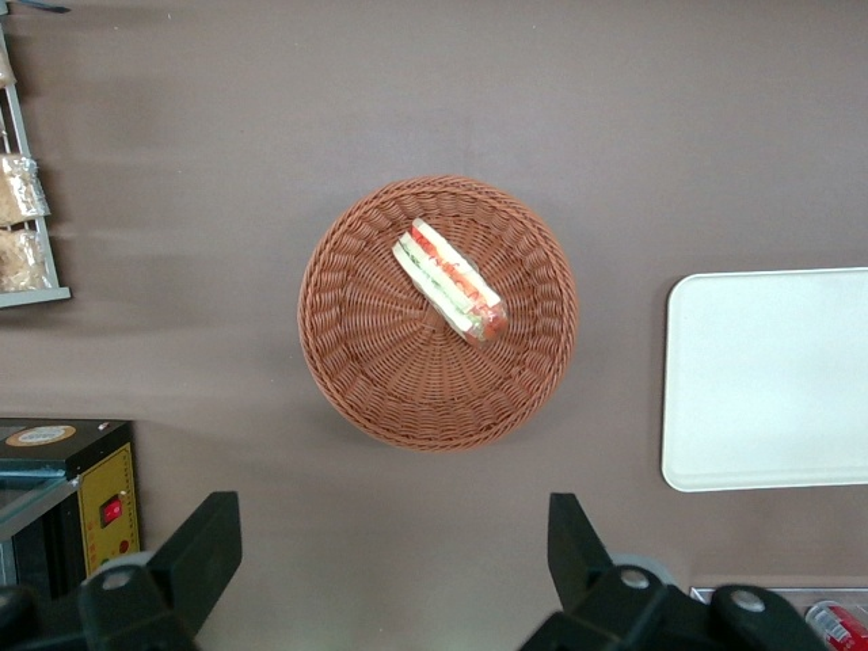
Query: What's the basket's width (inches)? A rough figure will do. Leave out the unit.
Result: 11
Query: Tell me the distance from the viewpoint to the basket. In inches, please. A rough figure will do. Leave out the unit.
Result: 24
